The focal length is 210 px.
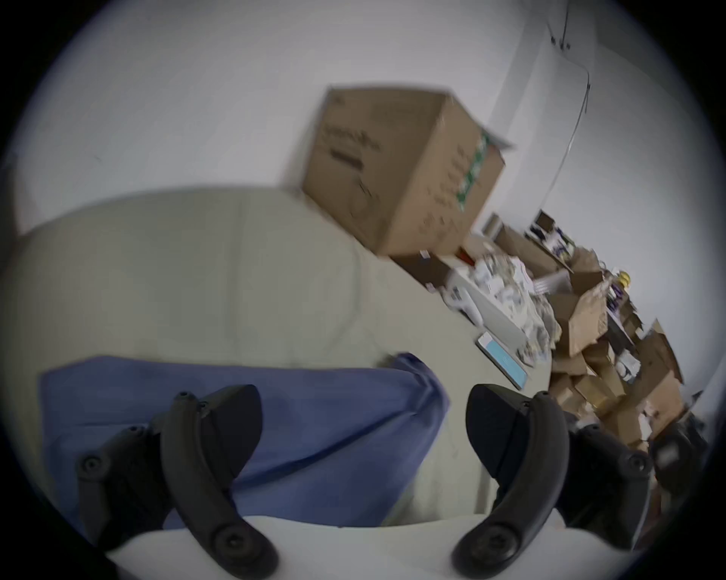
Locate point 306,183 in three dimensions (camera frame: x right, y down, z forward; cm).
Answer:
(-26.7, -50.2, 90.5)

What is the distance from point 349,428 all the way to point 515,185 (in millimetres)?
2816

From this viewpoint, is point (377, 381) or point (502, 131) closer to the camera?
point (377, 381)

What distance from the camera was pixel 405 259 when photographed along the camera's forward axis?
2.245ft

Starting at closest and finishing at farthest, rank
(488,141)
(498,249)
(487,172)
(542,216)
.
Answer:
(488,141) → (487,172) → (498,249) → (542,216)

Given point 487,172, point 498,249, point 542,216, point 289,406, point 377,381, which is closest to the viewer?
point 289,406

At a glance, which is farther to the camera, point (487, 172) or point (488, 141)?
point (487, 172)

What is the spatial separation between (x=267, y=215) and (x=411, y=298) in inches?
18.96

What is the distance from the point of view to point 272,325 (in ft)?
1.002

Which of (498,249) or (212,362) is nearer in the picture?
(212,362)

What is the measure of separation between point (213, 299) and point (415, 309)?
0.409m

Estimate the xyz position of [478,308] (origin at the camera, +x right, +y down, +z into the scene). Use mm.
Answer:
(323, 50, 545)

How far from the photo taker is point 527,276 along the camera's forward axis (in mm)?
891

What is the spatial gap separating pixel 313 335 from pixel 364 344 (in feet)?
0.276

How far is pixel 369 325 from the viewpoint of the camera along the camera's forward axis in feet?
1.266

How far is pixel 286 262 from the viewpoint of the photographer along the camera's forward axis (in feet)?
1.438

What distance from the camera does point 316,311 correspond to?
0.363 metres

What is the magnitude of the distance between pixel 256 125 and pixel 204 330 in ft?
2.710

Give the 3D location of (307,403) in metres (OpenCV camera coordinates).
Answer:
(-0.063, 0.128, 0.218)

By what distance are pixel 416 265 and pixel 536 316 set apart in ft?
1.424

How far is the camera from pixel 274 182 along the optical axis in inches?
33.15

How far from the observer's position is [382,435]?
0.211m

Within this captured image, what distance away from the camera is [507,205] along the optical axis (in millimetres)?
2019
